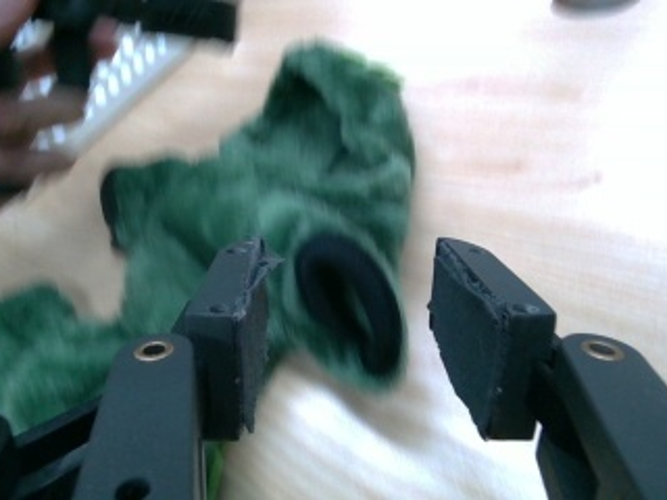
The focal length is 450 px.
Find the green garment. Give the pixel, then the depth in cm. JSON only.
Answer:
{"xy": [332, 178], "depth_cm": 23.5}

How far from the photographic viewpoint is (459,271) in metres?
0.09

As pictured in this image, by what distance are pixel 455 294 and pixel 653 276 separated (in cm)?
12.6

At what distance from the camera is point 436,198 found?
0.23m

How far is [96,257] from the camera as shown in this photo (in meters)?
0.28

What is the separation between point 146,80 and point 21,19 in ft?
0.73

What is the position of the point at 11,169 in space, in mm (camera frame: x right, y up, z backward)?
(-156, 39, -211)

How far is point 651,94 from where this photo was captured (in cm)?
23.4

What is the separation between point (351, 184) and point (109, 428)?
182mm

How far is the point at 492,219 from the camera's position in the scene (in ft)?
0.69

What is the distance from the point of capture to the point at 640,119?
0.23m

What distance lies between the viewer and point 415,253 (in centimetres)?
21.0

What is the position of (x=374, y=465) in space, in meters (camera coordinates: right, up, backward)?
(0.014, -0.074, -0.155)

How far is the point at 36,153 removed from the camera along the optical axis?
0.22 meters

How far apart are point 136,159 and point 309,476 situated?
0.27 meters

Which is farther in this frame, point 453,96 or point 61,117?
point 453,96

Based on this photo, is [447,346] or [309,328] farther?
[309,328]

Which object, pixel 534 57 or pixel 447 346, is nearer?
pixel 447 346
